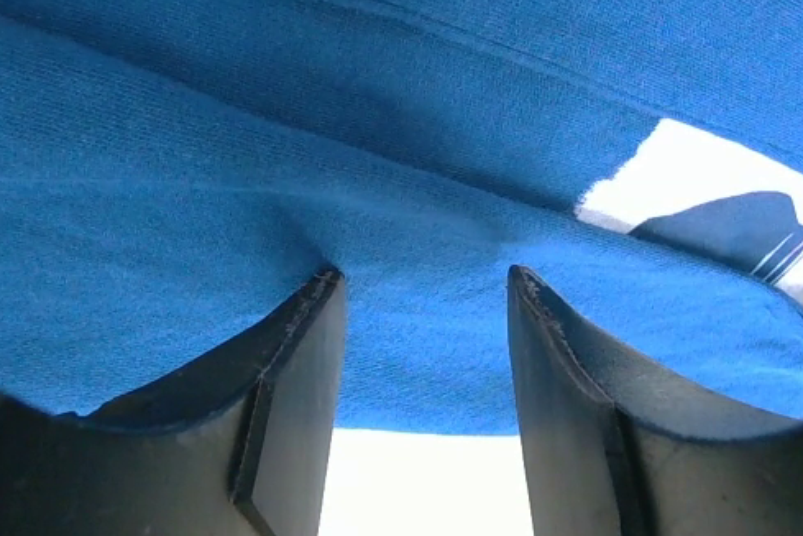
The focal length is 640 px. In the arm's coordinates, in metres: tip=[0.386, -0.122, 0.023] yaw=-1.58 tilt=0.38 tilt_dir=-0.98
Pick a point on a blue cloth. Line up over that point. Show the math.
Blue cloth: pixel (378, 50)
Where the gripper would land: (417, 269)
Gap right in the image ≈ -0.007 m
Gap up in the image ≈ 0.058 m
Image right, in the arm's axes = (cos(yaw), sin(yaw)) = (cos(-1.58), sin(-1.58)) = (-0.009, -1.000)
Image up, in the arm's axes = (-sin(yaw), cos(yaw)) = (1.000, -0.009)
Move = gap right × image right + gap up × image up = -0.007 × (-0.009, -1.000) + 0.058 × (1.000, -0.009) = (0.058, 0.006) m
Goal = tip + move = (0.386, -0.122) + (0.058, 0.006) = (0.444, -0.116) m
Length of the move = √(0.058² + 0.006²) = 0.058 m
Already lined up (within 0.02 m)? 0.058 ≥ 0.02, so no
